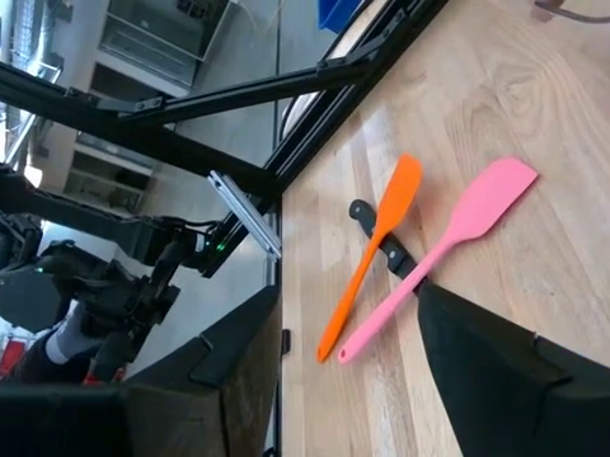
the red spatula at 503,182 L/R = right
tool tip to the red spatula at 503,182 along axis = 7 in
